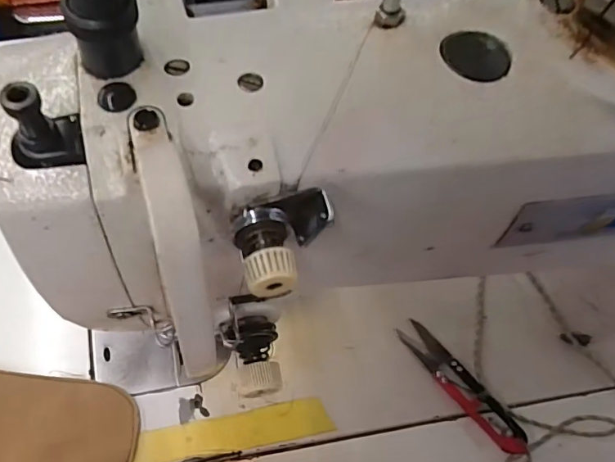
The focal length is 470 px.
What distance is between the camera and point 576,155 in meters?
0.164

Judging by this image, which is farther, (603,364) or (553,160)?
(603,364)

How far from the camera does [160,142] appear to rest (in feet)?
0.437

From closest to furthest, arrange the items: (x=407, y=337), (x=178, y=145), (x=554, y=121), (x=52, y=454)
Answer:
(x=178, y=145), (x=554, y=121), (x=52, y=454), (x=407, y=337)

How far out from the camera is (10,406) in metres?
0.277

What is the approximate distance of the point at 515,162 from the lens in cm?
16.3

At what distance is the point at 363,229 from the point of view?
0.534ft

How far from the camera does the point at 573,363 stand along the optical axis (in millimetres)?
367

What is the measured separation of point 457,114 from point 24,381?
11.82 inches

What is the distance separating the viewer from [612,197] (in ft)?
0.598

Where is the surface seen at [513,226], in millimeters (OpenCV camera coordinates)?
(69, 0, 181)

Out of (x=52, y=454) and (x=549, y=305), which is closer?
(x=52, y=454)

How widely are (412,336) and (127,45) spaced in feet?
0.918

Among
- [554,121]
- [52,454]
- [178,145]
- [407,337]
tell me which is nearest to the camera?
[178,145]

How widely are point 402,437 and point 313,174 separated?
242mm

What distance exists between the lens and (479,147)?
15.8 cm

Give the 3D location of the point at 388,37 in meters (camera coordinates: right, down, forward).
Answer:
(0.024, -0.060, 0.168)

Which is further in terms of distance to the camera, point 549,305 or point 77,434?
point 549,305

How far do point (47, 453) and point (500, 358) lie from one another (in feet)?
1.102

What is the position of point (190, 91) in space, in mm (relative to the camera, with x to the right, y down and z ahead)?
(-36, -41, 145)

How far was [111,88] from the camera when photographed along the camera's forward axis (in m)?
0.141

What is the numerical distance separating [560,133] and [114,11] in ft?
0.440

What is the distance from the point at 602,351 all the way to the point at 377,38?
0.309 metres
